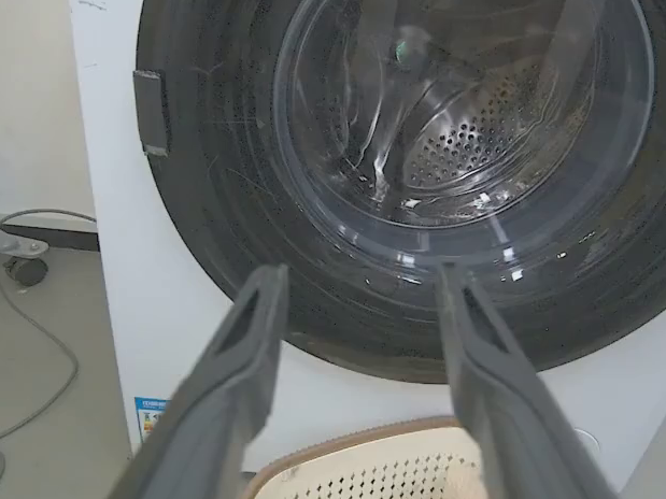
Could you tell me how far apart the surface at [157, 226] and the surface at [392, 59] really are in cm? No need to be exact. 26 centimeters
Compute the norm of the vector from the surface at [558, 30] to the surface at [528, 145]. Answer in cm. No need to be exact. Close to 10 centimeters.
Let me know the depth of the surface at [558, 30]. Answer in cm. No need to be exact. About 42 centimeters.
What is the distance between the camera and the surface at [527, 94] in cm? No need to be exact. The surface at [527, 94] sits about 46 centimeters away.
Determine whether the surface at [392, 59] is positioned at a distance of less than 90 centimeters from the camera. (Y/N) Y
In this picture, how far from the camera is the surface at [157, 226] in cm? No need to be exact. Approximately 49 centimeters.
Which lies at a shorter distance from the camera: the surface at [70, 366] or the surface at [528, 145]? The surface at [528, 145] sits closer.
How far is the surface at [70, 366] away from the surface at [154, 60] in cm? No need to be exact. They're about 63 centimeters apart.
